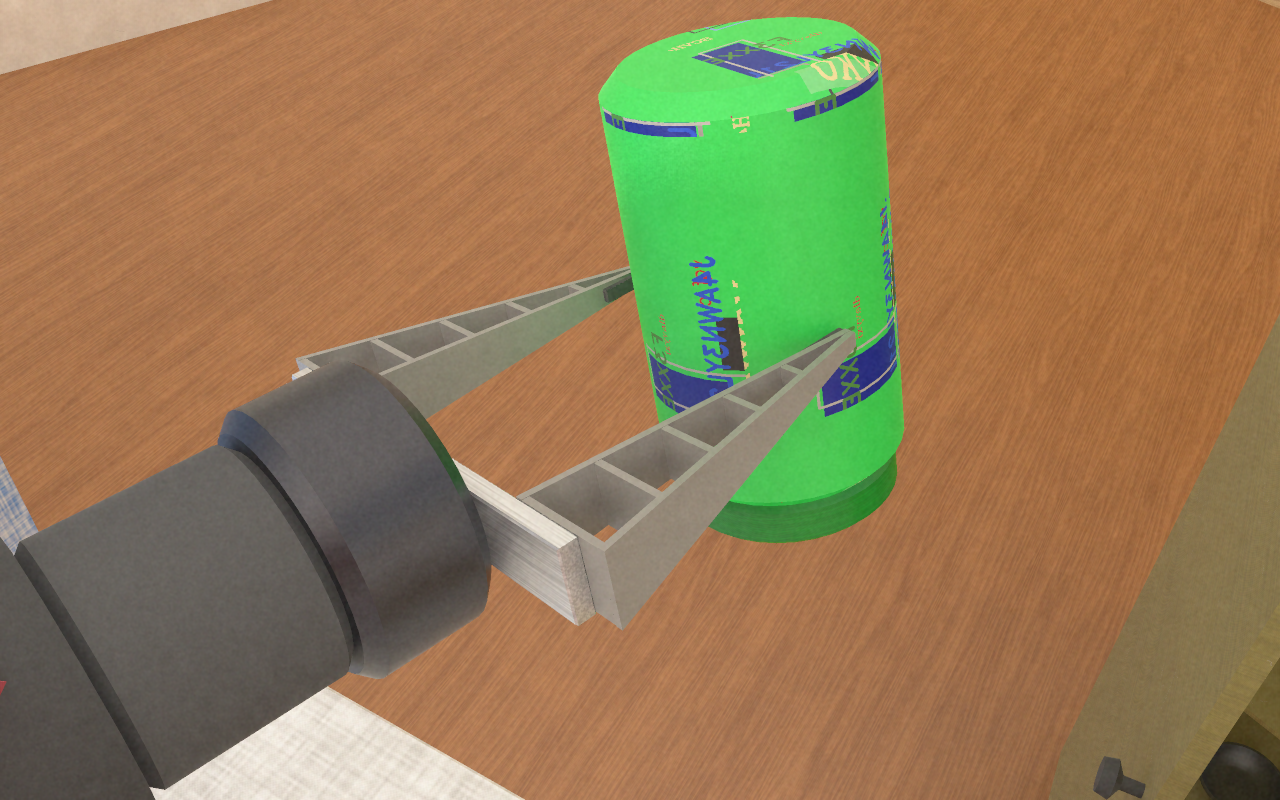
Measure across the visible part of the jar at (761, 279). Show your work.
True size ≈ 16.0 cm
Edges: (733, 22), (791, 541)
Size in pixels = √((791 - 733)² + (541 - 22)²) = 522 px
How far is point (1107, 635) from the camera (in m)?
1.45
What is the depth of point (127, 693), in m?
0.24
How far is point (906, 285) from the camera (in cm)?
195.6
